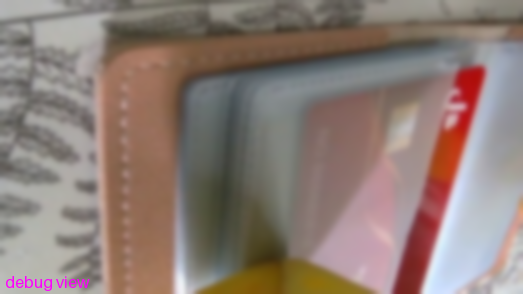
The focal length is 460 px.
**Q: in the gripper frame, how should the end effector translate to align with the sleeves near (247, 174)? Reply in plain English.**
That's 0.2 inches to the left and 1.1 inches up.

